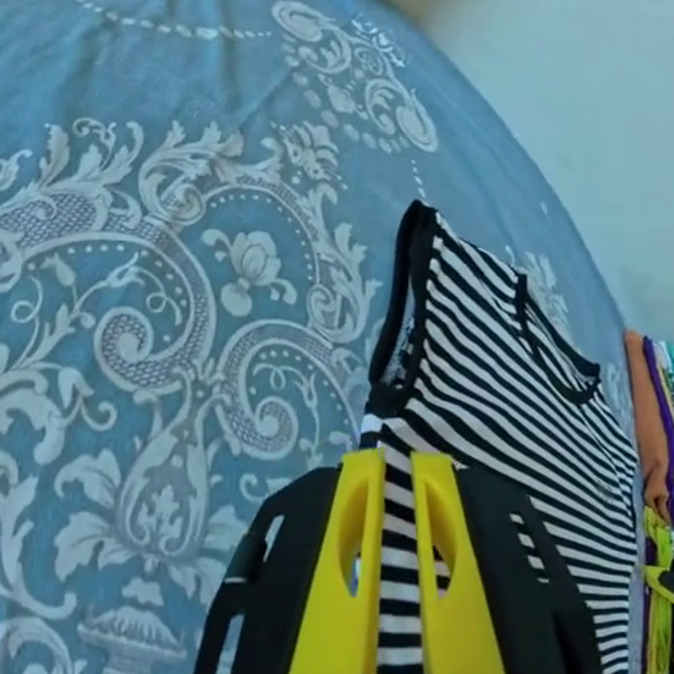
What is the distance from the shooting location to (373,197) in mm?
557

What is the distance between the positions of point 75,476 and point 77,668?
12.3 centimetres

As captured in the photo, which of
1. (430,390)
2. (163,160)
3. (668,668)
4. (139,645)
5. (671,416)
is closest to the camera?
(139,645)

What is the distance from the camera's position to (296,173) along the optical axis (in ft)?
1.570

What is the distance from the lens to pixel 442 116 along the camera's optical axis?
837mm

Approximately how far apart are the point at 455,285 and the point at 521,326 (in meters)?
0.203

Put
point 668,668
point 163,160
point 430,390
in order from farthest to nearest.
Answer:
1. point 668,668
2. point 430,390
3. point 163,160

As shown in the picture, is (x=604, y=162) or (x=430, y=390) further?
(x=604, y=162)

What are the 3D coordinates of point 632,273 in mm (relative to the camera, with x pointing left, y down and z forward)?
(-1140, -335, 1377)

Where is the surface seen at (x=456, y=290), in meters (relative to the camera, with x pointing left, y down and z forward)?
(-0.172, -0.073, 0.592)

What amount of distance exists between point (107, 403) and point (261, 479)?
0.432 ft

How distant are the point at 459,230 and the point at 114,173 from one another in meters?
0.535

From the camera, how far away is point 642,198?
1148mm

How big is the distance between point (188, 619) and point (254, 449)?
14.0cm

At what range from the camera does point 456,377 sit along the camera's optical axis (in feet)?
1.697

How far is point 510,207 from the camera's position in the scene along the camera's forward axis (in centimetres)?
89.9

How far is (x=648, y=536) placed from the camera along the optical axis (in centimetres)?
96.3

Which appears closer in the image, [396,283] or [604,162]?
[396,283]

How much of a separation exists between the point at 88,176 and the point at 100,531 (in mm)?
284

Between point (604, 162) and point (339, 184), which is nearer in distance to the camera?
point (339, 184)

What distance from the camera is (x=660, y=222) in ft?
3.865

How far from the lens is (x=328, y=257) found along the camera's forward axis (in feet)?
1.506

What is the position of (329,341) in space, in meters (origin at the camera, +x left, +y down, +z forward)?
(0.007, 0.004, 0.413)
